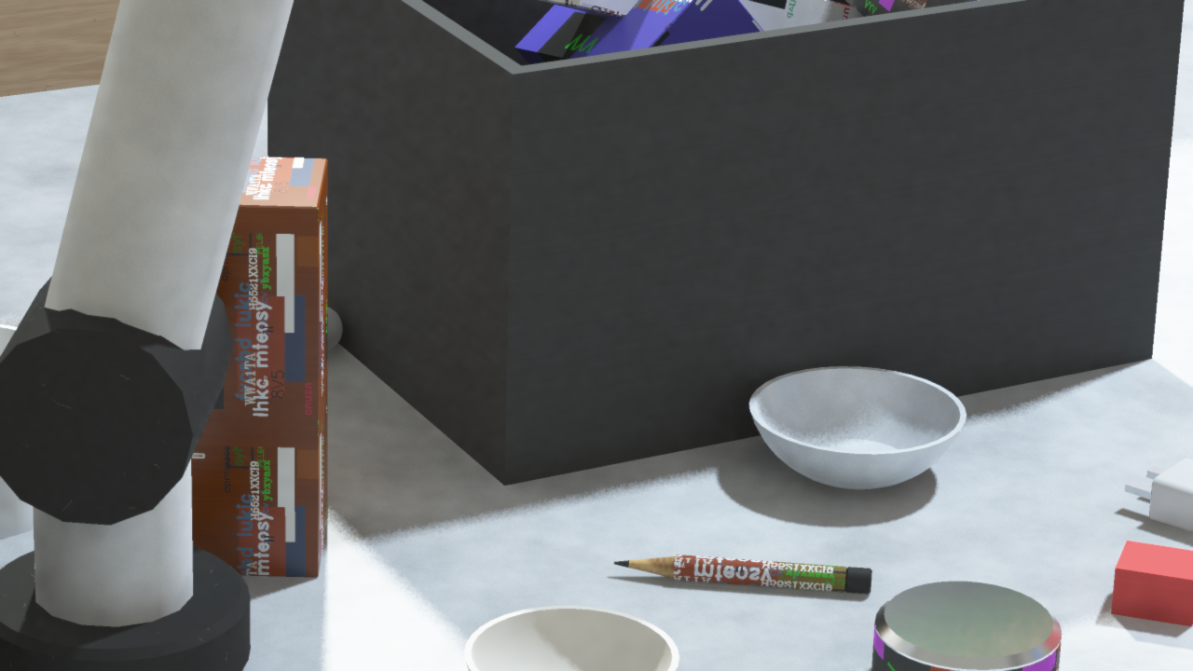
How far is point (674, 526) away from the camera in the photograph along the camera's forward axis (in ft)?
6.333

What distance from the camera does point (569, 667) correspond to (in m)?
1.771

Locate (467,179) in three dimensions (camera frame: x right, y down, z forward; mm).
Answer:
(-65, -78, 1949)

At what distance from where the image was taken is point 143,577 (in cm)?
173.3

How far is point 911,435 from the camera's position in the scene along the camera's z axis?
201.5cm

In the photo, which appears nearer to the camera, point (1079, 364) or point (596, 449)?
point (596, 449)

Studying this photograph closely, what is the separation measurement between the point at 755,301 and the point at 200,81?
0.452 meters

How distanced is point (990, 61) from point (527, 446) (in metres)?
0.316

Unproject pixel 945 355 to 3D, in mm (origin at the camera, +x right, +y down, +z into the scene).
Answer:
(186, 11, 2074)

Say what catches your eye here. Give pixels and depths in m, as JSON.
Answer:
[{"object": "bowl", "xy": [857, 424], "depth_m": 2.028}, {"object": "box", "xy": [271, 381], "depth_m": 1.826}]

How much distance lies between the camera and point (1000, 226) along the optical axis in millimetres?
2060

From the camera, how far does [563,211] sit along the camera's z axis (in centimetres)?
192.6

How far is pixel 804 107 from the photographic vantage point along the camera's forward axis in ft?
6.472

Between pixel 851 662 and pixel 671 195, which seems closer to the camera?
pixel 851 662

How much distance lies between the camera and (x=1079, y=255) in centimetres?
209.3

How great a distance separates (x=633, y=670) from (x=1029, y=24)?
1.503ft

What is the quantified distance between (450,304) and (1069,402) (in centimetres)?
34.6

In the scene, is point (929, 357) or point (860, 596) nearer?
point (860, 596)
